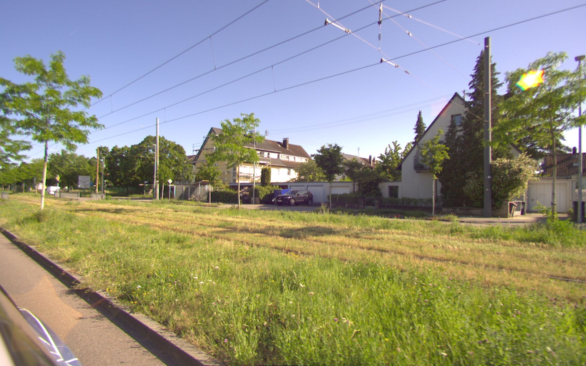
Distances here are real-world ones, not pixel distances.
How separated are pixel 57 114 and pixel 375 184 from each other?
991 inches

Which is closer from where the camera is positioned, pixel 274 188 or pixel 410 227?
pixel 410 227

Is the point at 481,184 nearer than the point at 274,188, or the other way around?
the point at 481,184

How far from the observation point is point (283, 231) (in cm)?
1033

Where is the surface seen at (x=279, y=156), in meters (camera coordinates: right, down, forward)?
(-1.77, -4.57, 57.33)

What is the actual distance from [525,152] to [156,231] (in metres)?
20.5

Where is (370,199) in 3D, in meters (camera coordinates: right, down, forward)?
(6.63, 1.39, 24.63)

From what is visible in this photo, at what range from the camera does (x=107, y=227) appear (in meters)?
10.1

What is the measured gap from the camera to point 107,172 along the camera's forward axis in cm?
7941

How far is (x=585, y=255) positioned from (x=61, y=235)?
13.1 m

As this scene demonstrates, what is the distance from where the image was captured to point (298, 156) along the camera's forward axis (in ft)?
206

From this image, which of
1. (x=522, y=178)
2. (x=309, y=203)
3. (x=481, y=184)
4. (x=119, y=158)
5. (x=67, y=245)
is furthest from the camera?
(x=119, y=158)

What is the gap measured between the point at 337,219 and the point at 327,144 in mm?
9674

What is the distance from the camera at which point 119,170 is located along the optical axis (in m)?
62.8

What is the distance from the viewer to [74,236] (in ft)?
28.2

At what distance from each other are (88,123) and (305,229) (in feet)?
31.6

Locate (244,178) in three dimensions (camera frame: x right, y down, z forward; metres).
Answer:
(-6.90, -0.56, 48.28)

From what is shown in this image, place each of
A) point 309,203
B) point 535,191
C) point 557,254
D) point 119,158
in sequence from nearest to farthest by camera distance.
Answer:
1. point 557,254
2. point 535,191
3. point 309,203
4. point 119,158

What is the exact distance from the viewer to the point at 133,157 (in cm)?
6109

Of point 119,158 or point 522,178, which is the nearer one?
point 522,178

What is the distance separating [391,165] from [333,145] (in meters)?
20.5

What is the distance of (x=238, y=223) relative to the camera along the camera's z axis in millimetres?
13368

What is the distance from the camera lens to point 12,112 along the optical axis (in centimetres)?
1157
